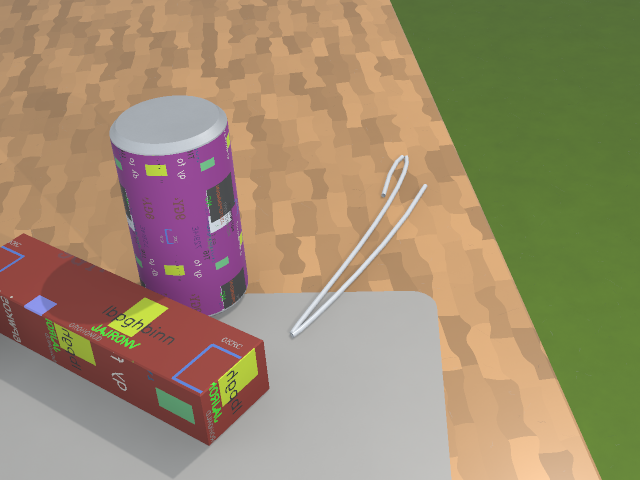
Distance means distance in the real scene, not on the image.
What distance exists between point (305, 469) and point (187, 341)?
0.092m

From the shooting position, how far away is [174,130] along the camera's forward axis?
51.8 centimetres

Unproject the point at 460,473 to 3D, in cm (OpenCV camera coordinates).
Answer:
(6.9, 11.4, 46.5)

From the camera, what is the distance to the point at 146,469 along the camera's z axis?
1.573 feet

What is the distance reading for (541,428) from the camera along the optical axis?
487mm

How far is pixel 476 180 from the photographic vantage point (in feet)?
6.011

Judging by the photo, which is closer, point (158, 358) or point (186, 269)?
point (158, 358)

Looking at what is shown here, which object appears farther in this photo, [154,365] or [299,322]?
[299,322]

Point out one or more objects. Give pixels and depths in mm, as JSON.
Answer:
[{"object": "box", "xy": [130, 339], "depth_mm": 508}]

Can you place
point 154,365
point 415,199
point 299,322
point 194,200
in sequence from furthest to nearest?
1. point 415,199
2. point 299,322
3. point 194,200
4. point 154,365

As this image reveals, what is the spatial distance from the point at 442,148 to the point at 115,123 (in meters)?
0.290

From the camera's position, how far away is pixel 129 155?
51.2 cm

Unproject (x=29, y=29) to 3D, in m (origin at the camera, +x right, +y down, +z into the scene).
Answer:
(-0.302, -0.219, 0.988)

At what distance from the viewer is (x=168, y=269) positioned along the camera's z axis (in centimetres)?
55.0

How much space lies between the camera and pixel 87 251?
25.36 inches

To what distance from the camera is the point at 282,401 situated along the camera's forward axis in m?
0.514

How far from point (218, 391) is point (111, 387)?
0.249 ft

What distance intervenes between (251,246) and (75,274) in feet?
0.413
